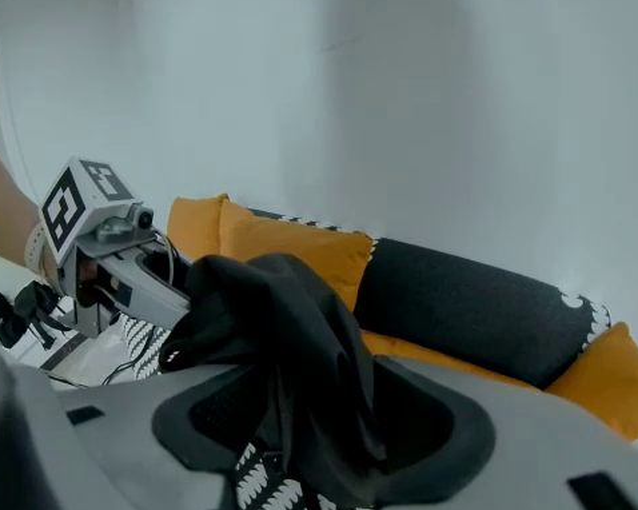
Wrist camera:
Question: how far away is the spot at column 275, row 122 from the camera in this shot
In millimetres, please.
Answer: 397

Question: How far back from the lens is the spot at column 357, row 139? In millimetres, please.
Answer: 341

Question: Guess how far the spot at column 223, row 147 is from the lens. In millimetres, please.
Answer: 515

Question: Distance of the spot at column 191, row 148 from camera < 300 mm?
Answer: no

Question: How far off is the spot at column 459, row 235 from whoever took this picture? In millimetres, please.
Answer: 316

Question: distance from camera to the spot at column 239, row 92? In millimetres, please.
Answer: 399

